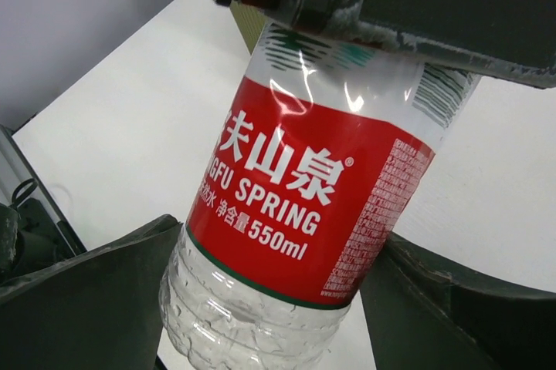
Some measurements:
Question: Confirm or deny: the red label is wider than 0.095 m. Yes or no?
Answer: No.

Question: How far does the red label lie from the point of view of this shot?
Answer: 0.082 m.

